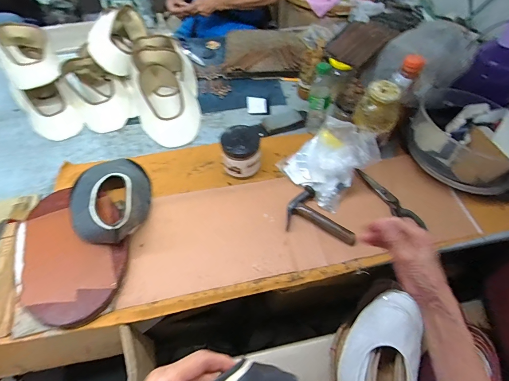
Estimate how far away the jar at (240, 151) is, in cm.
70.3
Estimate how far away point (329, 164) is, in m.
0.634
